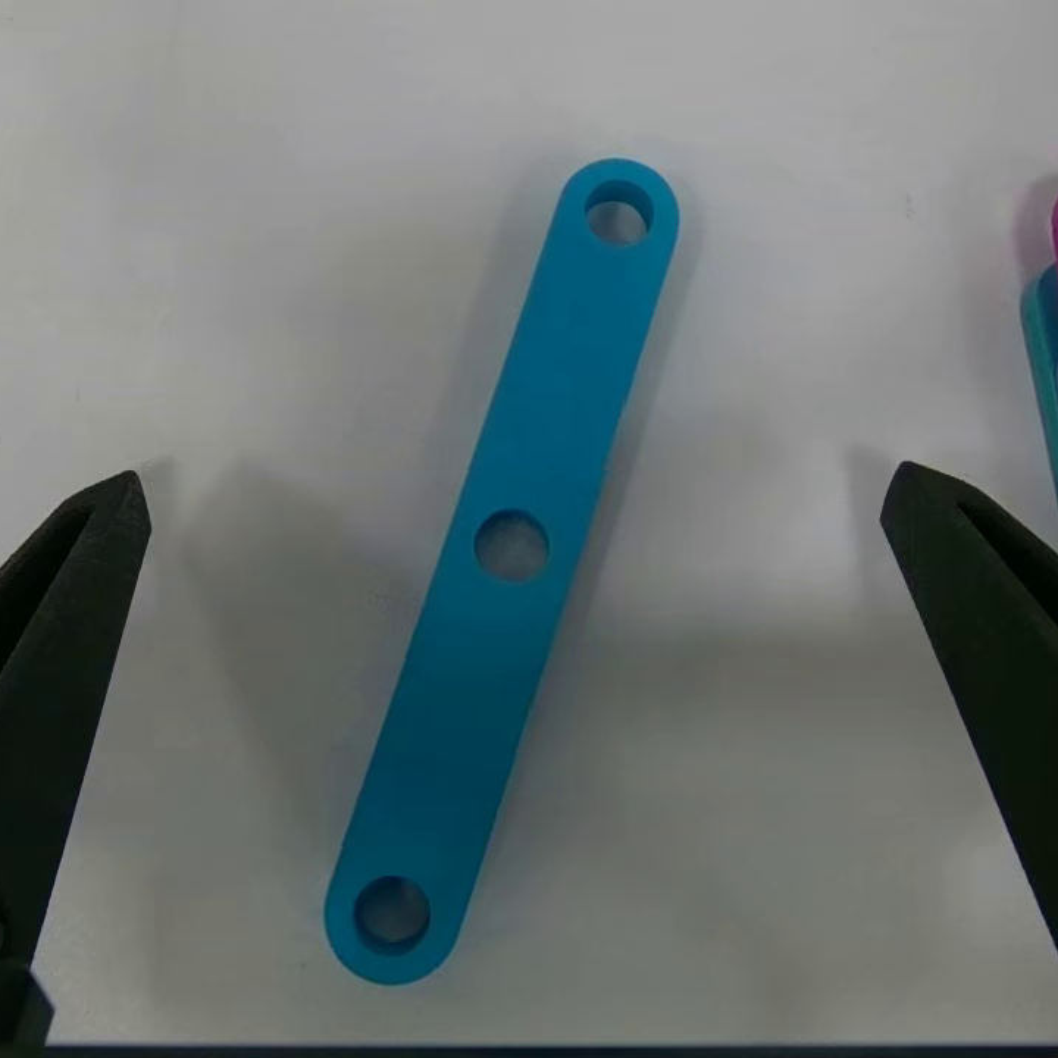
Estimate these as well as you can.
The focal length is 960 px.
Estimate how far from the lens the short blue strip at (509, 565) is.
13.6 cm
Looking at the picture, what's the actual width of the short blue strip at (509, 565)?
1.8 cm
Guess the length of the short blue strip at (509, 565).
11.9 cm
